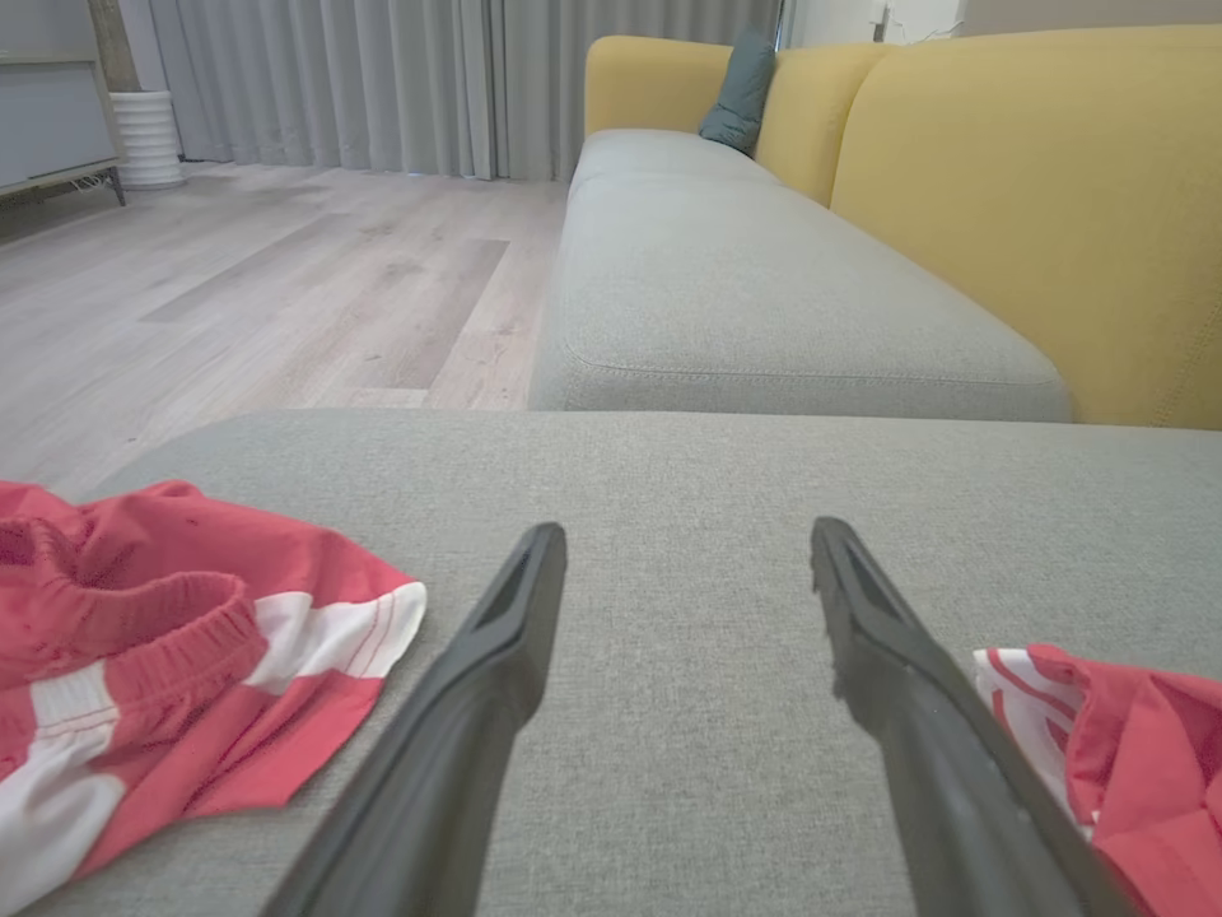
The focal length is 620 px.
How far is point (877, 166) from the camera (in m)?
1.25
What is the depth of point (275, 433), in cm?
37.0
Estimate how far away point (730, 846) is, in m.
0.18
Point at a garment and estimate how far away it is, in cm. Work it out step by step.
Location: (139, 645)
Opposite edges: (147, 489), (147, 834)
Apparent size = 834 - 489 = 345 px
Physical size ≈ 10.5 cm
Depth = focal length × physical size / apparent size = 620 × 10.5 / 345 = 18.9 cm
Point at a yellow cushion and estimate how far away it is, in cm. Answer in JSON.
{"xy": [1197, 192], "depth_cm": 55.8}
